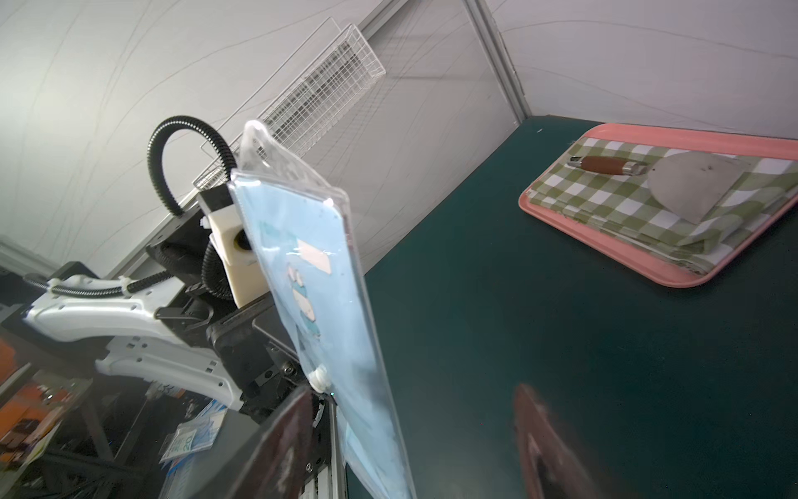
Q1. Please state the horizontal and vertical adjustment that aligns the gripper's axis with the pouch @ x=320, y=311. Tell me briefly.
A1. About 3.6 cm left and 1.6 cm up.

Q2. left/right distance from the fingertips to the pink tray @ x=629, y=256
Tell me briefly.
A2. Best guess: 29.3 cm right.

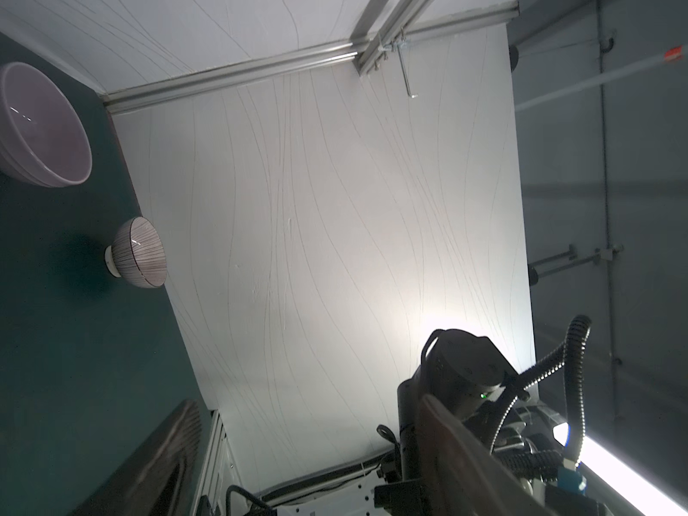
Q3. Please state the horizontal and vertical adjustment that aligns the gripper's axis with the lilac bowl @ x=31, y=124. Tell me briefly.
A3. About 30.0 cm left and 5.9 cm up.

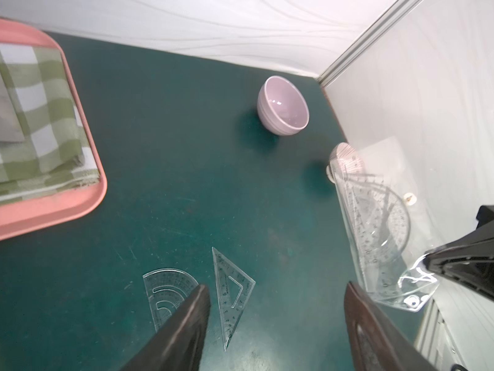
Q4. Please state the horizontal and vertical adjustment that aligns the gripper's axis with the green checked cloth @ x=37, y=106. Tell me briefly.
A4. About 24.9 cm left and 5.4 cm up.

